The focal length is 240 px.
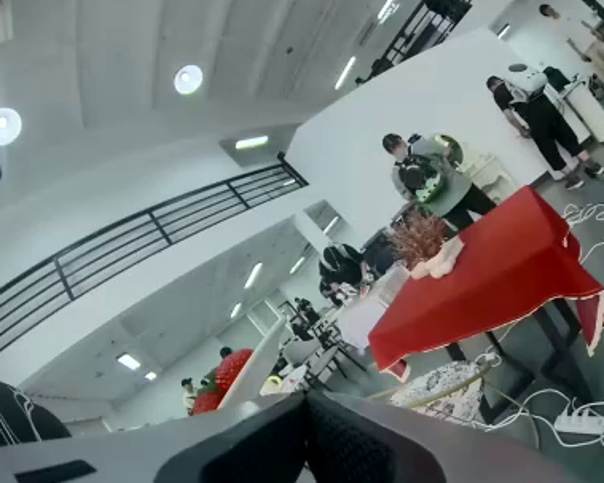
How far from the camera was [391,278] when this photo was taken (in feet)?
6.94

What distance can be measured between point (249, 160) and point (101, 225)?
307.4cm

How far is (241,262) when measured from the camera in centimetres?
435.2

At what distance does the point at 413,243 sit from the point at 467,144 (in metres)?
3.04

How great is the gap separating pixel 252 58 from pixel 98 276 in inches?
208.83

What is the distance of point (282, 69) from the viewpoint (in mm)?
5464

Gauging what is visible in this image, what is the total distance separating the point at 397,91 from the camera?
3198 mm

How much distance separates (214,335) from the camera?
5335mm

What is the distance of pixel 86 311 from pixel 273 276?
3.81 meters

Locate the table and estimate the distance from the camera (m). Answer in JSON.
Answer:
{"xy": [483, 279], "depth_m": 0.513}

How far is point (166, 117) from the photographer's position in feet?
14.53

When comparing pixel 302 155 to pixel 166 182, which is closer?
pixel 166 182

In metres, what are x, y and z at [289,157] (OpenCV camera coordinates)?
(-0.271, -1.791, 5.050)

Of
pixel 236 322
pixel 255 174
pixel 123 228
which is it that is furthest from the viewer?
pixel 236 322

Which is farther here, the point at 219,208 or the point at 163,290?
the point at 219,208

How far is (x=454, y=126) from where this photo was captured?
284.4 cm

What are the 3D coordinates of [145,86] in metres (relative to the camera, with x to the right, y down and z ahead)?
(-2.925, -3.009, 3.823)

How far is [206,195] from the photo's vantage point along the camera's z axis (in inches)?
158.50

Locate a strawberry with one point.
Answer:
(225, 380)
